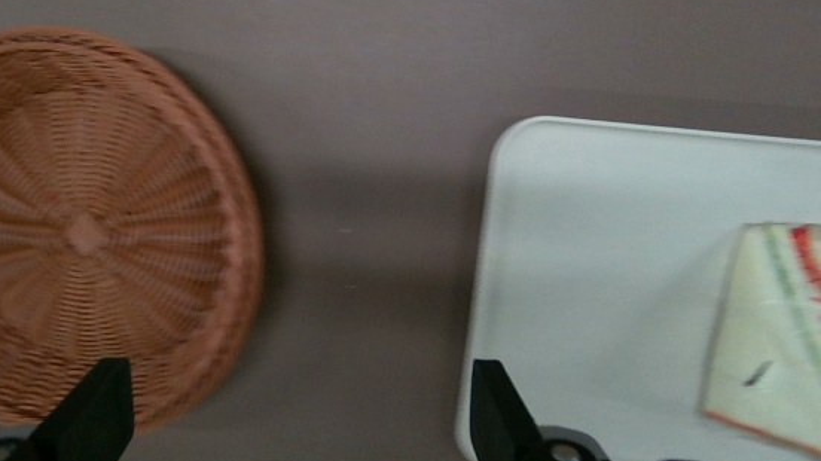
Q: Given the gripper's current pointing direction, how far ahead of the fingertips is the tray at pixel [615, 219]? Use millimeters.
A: Still 234 millimeters.
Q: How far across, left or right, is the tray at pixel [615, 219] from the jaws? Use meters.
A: From here, 0.20 meters right.
